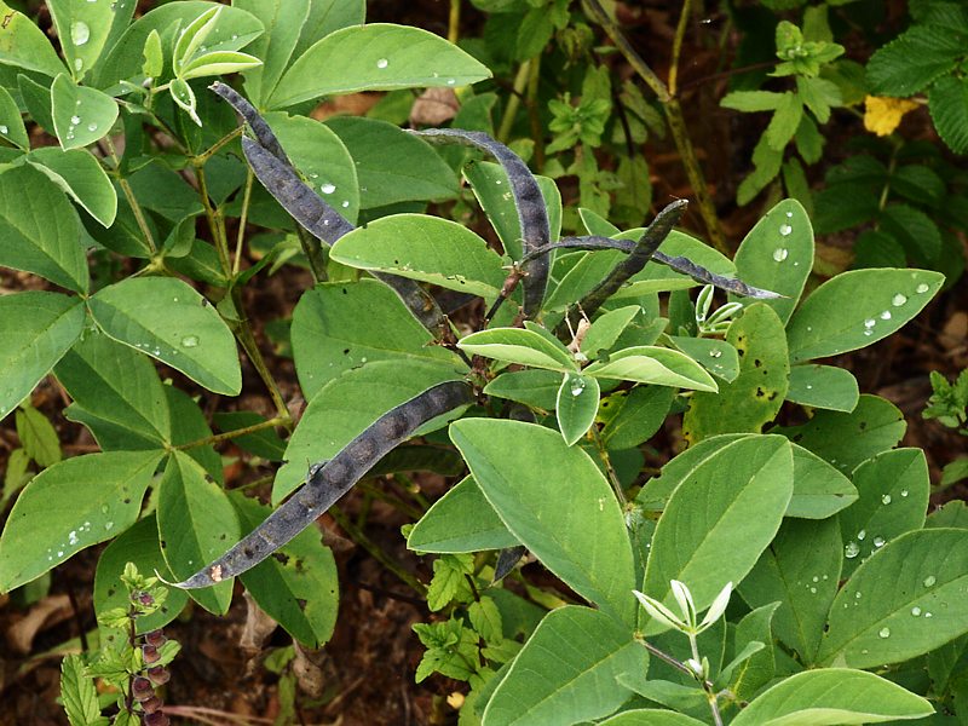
Input: Quick one: how much further out is the green stem at pixel 236,433 than the point at 449,248?
(1) 16 mm
(2) 35 mm
(3) 8 mm
(4) 77 mm
Output: 4
Input: What's the length of the vector from the green stem at pixel 236,433 to the elongated seed pod at pixel 332,480?
(1) 93 mm
(2) 50 mm
Output: 1
Input: Find the real distance, not the image one, between the point at 449,248 and the green leaf at pixel 375,64.
(1) 45 mm
(2) 28 mm
(3) 71 mm
(4) 18 mm
Output: 3
Input: Which is the more distant of the point at 34,622 and the green leaf at pixel 375,64?
(1) the green leaf at pixel 375,64
(2) the point at 34,622
Output: 2
Input: Are the camera and the elongated seed pod at pixel 332,480 separated by more than 200 mm?
(1) Yes
(2) No
Output: 1
